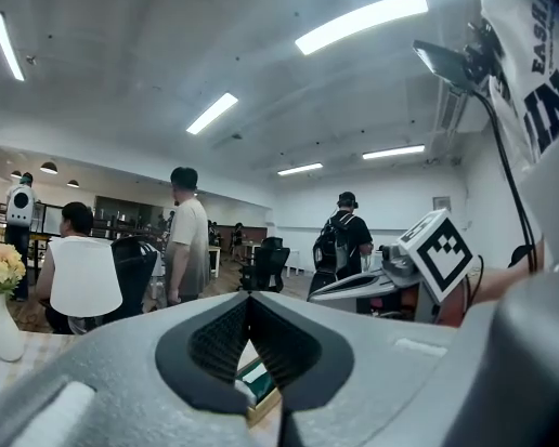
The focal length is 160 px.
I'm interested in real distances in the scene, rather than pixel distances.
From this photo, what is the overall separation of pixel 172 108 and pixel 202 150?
1.32m

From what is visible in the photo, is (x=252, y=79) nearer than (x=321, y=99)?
Yes

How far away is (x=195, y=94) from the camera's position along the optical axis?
2245mm

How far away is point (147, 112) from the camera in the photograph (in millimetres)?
2347

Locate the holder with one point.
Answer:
(259, 380)

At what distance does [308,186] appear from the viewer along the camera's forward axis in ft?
16.72

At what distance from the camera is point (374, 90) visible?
2.04m

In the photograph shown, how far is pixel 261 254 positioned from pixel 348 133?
315.9 cm

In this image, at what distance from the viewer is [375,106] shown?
2.38m

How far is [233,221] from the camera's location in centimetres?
554.5

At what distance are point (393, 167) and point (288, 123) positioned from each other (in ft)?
9.60

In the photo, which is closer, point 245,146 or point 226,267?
point 245,146

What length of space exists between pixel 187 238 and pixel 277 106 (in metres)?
2.86

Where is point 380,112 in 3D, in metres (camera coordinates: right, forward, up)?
(1.929, 2.476, 1.977)

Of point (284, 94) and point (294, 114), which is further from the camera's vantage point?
point (294, 114)

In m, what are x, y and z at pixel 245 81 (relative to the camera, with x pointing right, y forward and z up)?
(-0.473, 2.110, 2.326)

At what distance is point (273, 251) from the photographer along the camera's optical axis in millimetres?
2090

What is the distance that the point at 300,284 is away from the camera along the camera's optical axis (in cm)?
406.6
